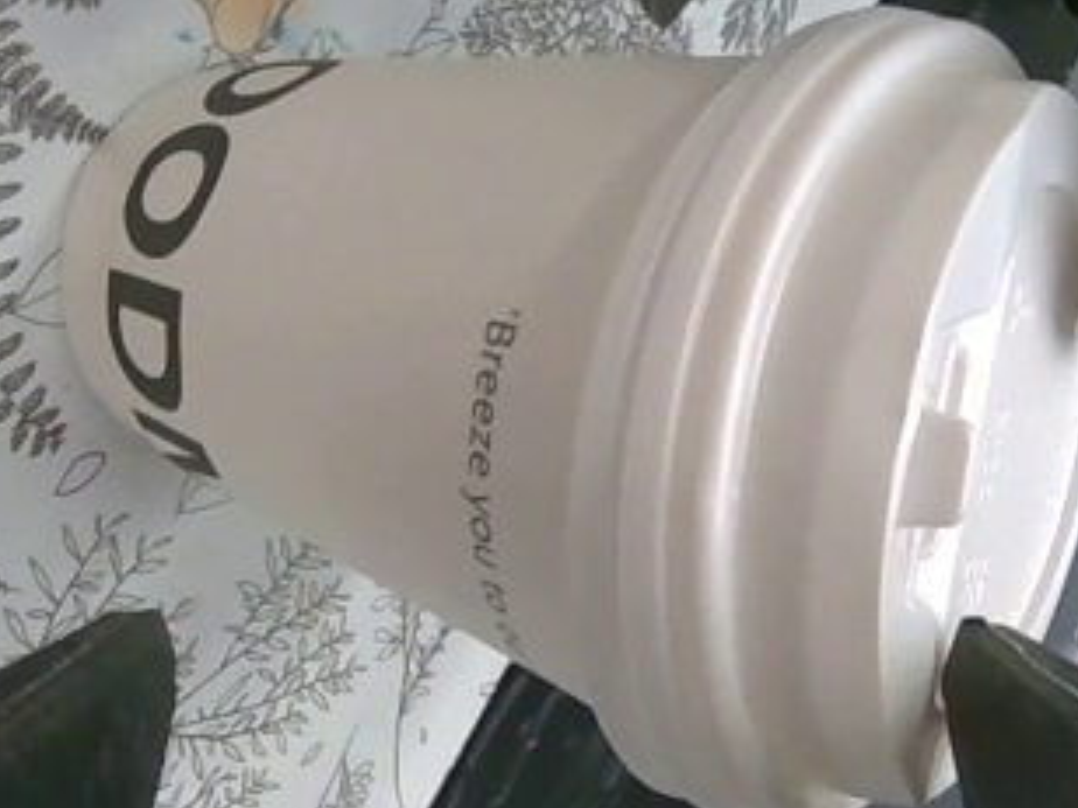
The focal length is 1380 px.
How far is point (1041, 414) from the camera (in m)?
0.15
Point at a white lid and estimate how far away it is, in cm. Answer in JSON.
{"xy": [845, 410], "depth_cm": 11.7}
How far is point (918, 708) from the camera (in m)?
0.13
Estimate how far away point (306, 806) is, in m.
0.27
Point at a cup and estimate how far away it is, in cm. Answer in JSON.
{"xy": [687, 376], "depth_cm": 12.0}
